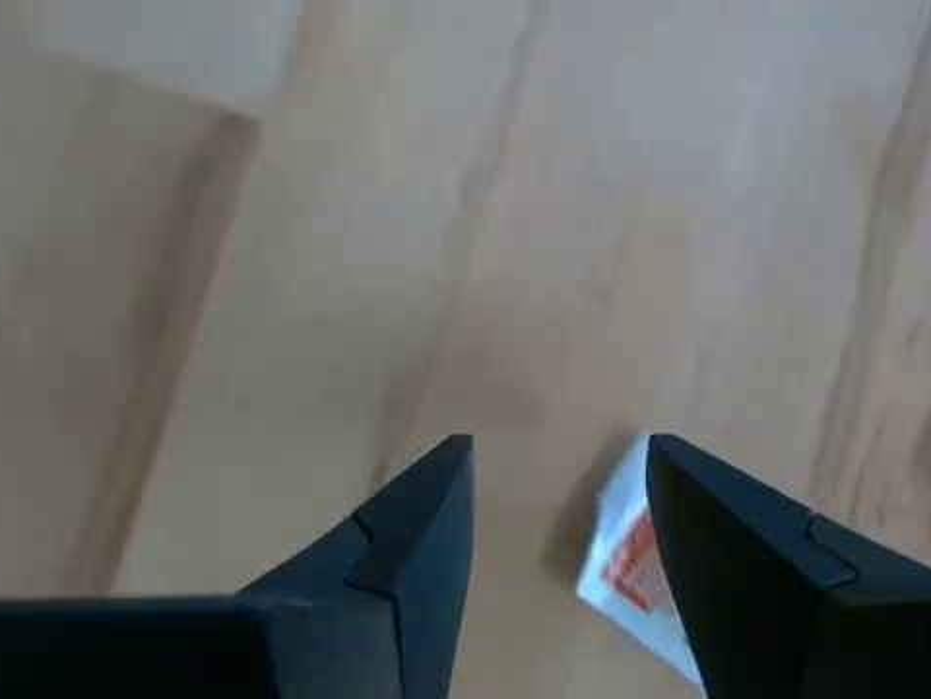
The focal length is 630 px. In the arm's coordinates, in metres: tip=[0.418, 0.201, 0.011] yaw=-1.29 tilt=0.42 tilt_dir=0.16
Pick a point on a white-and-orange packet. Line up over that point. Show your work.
White-and-orange packet: pixel (625, 565)
Where the gripper would land: (558, 446)
Offset right in the image ≈ 0.014 m
Offset up in the image ≈ -0.024 m
Image right, in the arm's axes = (cos(yaw), sin(yaw)) = (cos(-1.29), sin(-1.29)) = (0.277, -0.961)
Image up, in the arm's axes = (-sin(yaw), cos(yaw)) = (0.961, 0.277)
Move = offset right × image right + offset up × image up = 0.014 × (0.277, -0.961) + (-0.024) × (0.961, 0.277) = (-0.019, -0.020) m
New position = tip + move = (0.418, 0.201) + (-0.019, -0.020) = (0.399, 0.181) m
Length of the move = √((-0.019)² + (-0.020)²) = 0.028 m
Lined up already (within 0.02 m)? 0.028 ≥ 0.02, so no
